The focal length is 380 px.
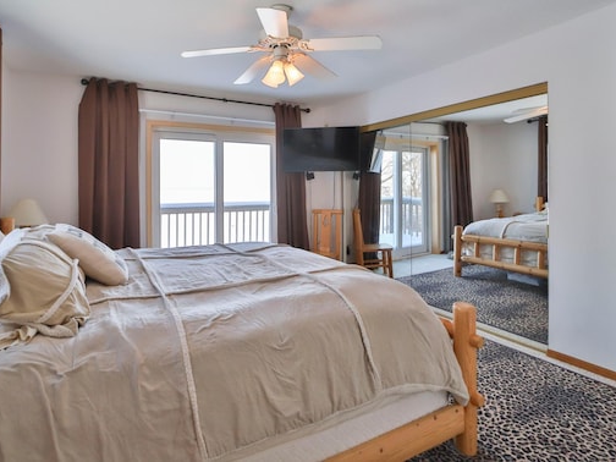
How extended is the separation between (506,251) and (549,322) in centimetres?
84

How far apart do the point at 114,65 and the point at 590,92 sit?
3.67 m

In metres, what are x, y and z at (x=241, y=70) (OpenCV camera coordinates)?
(-0.64, -1.52, 3.54)

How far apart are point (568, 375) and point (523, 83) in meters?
2.05

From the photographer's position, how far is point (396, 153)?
14.4ft

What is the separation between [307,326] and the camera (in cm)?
134

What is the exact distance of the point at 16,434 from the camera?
852 millimetres

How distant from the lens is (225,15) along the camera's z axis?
244 centimetres

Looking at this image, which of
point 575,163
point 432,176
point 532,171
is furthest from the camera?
point 432,176

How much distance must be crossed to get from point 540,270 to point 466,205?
0.93 meters

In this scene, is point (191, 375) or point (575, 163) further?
point (575, 163)

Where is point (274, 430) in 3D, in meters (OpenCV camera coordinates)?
(-0.11, 0.62, 1.17)

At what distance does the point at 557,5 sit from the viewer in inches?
95.3

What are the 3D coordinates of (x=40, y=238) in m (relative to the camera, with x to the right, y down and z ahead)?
(-1.14, 0.03, 1.54)

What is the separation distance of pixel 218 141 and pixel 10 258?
11.3ft

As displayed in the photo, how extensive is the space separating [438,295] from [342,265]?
233 cm

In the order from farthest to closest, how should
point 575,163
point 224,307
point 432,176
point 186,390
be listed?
point 432,176, point 575,163, point 224,307, point 186,390

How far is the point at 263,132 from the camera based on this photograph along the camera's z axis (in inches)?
184

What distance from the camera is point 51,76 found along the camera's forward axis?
11.4 feet

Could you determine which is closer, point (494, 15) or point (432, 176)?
point (494, 15)

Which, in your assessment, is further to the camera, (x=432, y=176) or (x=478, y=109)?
(x=432, y=176)

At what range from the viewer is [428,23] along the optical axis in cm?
264

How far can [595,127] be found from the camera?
250 cm
